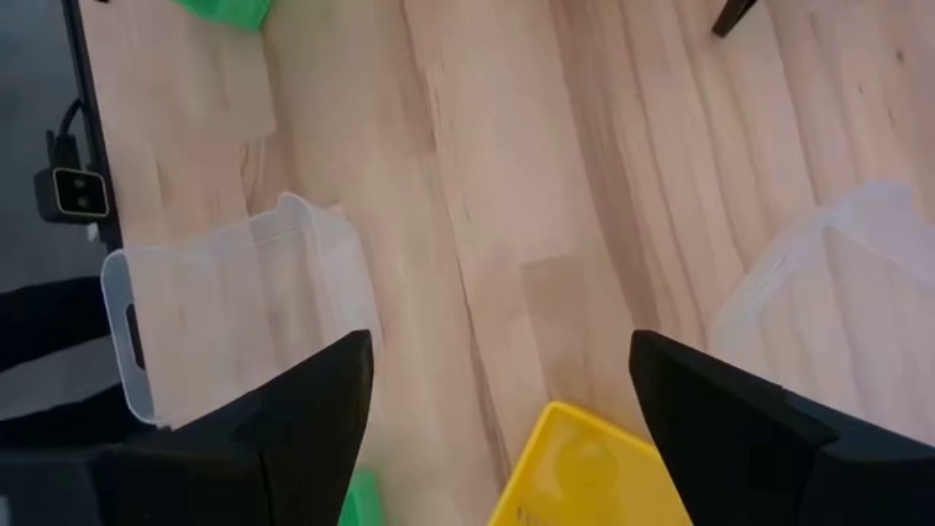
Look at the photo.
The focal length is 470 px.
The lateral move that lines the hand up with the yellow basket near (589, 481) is three inches right.
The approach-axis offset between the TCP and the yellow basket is seven inches.
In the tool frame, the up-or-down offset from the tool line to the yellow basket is nine inches down.
